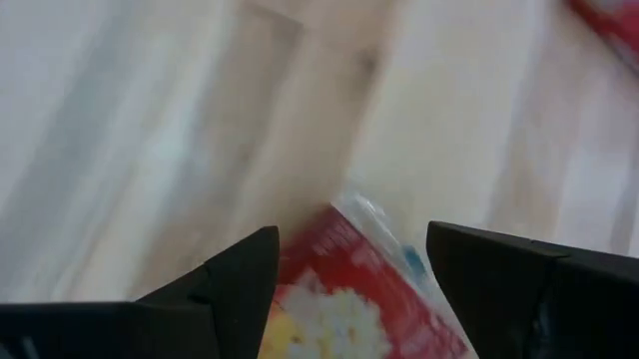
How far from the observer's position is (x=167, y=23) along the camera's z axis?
0.153m

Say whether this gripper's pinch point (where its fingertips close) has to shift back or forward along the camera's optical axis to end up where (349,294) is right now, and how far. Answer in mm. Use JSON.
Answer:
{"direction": "forward", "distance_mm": 31}

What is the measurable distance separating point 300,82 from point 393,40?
0.217 feet

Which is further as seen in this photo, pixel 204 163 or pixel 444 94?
pixel 444 94

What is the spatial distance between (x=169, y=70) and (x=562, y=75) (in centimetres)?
25.3

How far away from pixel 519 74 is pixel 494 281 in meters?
0.194

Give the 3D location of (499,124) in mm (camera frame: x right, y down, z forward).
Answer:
(111, -37, 201)

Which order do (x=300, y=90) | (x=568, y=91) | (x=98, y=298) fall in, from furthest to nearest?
(x=568, y=91)
(x=300, y=90)
(x=98, y=298)

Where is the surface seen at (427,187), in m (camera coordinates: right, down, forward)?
(0.058, 0.003, 0.178)

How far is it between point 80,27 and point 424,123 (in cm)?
17.5

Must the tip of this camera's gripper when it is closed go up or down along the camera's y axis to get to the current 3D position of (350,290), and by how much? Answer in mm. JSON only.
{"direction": "down", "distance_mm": 28}

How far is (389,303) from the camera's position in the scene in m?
0.145

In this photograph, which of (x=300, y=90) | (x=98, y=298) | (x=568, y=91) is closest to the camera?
(x=98, y=298)

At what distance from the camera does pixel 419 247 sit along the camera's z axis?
0.170 meters

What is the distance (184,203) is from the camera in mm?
141

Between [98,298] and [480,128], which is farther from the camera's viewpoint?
[480,128]

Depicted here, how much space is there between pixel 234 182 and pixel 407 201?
0.090 m

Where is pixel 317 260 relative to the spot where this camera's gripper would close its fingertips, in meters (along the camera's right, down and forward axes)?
(-0.012, 0.015, 0.031)

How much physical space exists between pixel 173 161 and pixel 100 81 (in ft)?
0.154

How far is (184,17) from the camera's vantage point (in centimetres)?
15.6

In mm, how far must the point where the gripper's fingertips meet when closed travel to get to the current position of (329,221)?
42

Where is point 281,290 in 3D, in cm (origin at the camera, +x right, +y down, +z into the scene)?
(-1.7, 4.5, 13.4)

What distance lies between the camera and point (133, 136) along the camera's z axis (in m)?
0.140

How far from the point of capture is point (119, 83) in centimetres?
14.2

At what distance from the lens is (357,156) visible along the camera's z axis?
169mm

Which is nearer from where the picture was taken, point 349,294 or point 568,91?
point 349,294

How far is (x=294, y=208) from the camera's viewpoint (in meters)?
0.155
